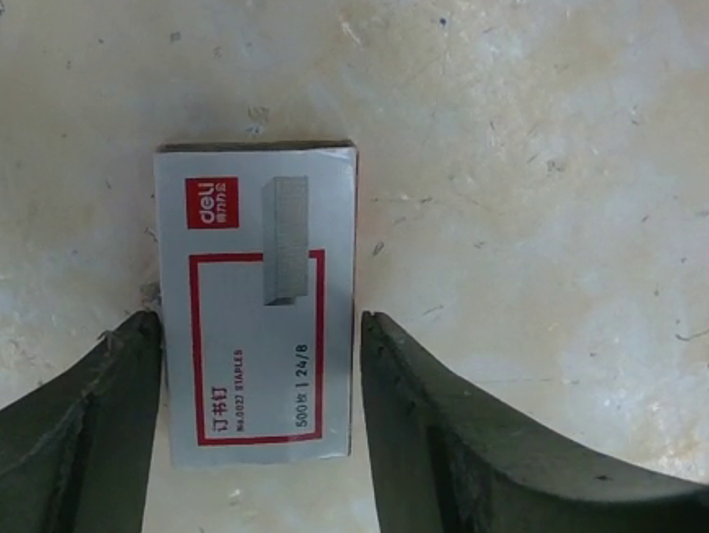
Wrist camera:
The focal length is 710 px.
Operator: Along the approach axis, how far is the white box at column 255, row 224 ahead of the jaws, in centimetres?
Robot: 0.9 centimetres
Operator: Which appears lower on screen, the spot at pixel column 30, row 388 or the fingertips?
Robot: the spot at pixel column 30, row 388
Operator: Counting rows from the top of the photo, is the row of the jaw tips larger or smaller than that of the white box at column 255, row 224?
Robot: larger
